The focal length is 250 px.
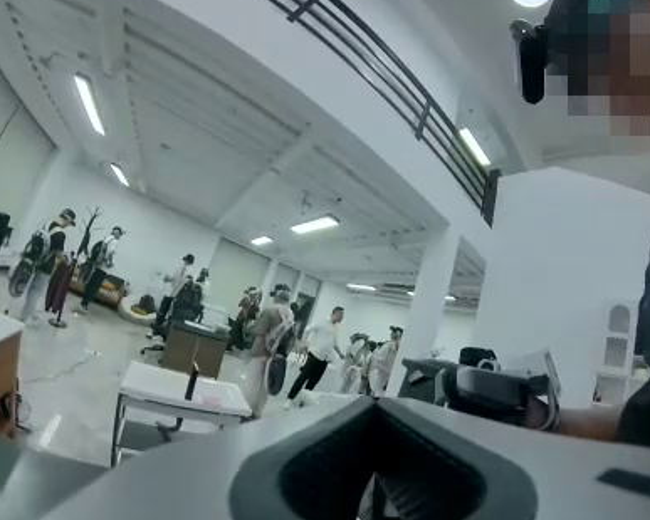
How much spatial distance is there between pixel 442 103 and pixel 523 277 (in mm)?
2435

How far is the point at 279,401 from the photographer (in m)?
3.304

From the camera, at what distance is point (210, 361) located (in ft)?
10.463

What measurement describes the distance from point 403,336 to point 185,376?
174.2cm

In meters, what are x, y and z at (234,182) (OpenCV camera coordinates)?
(-1.331, -1.134, 3.647)

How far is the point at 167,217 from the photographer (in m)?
5.029

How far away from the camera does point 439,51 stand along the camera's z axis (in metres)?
2.751

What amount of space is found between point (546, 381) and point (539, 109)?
213.66 inches

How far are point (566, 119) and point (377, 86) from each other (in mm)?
4063

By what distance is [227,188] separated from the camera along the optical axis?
396.4 cm

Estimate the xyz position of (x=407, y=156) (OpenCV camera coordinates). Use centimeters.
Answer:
(64.6, -85.4, 192.6)

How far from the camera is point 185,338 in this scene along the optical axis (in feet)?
10.041

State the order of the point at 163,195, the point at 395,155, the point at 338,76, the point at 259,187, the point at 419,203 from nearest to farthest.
the point at 338,76, the point at 395,155, the point at 419,203, the point at 259,187, the point at 163,195

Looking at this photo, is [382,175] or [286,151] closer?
[382,175]

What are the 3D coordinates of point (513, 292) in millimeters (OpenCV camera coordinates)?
(1971, 329, 2210)

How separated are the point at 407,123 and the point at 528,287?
2076 mm

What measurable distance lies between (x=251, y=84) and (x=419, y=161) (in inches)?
59.24

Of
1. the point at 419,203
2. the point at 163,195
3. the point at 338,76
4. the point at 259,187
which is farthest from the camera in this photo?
the point at 163,195

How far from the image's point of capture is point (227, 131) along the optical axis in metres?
2.518

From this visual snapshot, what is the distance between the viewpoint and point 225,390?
4.863 feet

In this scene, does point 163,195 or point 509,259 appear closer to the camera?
point 509,259

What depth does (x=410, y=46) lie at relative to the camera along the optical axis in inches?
100.89

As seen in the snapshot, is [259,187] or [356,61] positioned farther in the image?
[259,187]
